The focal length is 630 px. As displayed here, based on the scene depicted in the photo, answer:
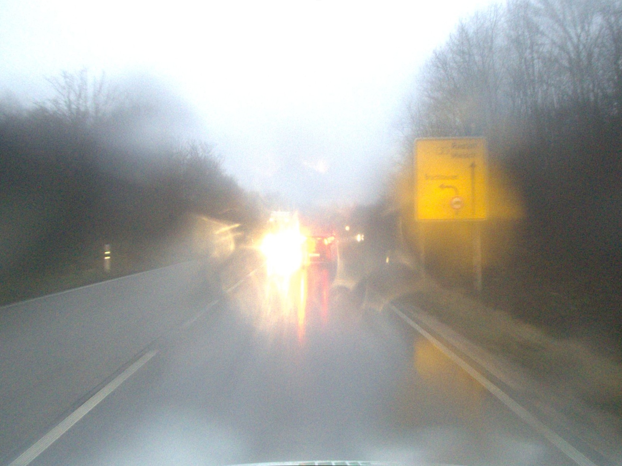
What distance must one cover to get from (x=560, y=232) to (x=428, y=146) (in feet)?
15.2

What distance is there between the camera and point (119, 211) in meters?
37.2

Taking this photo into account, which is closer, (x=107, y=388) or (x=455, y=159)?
(x=107, y=388)

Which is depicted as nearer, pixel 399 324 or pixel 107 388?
pixel 107 388

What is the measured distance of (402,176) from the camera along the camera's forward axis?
19773 mm

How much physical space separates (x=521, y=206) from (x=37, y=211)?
18051 millimetres

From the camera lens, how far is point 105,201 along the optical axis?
34.5 m

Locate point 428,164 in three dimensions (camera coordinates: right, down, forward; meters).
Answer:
(3.69, -2.05, 19.66)

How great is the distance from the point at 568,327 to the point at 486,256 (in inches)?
140

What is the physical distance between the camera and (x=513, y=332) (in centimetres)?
929

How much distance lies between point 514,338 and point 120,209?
3152 centimetres

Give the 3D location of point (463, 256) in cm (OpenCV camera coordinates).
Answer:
(478, 71, 1967)

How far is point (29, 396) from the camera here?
579 centimetres

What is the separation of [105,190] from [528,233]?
22.7 m

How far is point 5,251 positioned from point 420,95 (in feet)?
47.4

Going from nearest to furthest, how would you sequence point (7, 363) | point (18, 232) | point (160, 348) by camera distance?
point (7, 363) → point (160, 348) → point (18, 232)

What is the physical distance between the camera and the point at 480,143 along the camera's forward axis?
19571 millimetres

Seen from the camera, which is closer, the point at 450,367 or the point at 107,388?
the point at 107,388

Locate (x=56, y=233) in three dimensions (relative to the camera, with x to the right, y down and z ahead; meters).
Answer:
(-11.84, 0.05, 29.32)

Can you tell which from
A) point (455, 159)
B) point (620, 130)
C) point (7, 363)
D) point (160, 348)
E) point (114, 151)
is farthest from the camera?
point (114, 151)

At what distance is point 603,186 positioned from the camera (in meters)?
15.1

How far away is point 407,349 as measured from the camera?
19.7 meters

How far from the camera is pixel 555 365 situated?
7.50 metres
